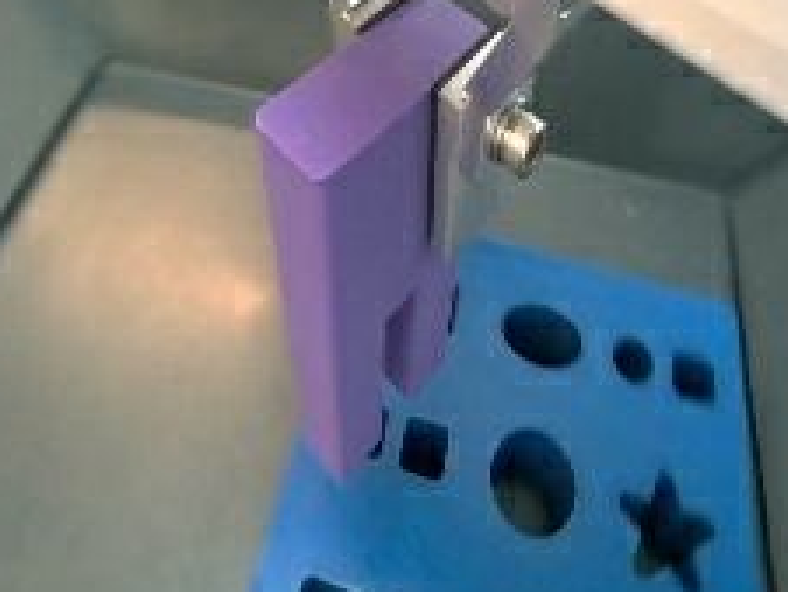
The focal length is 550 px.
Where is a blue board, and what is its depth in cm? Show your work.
Pixel: (558, 541)
Opposite edges: (281, 495), (751, 495)
Apparent span = 751 - 281 = 470 px
Physical span ≈ 23.6 cm
Depth = focal length * physical span / apparent span = 550 * 23.6 / 470 = 27.6 cm
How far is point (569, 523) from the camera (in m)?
0.267
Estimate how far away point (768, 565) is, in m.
0.303
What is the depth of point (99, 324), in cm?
37.3
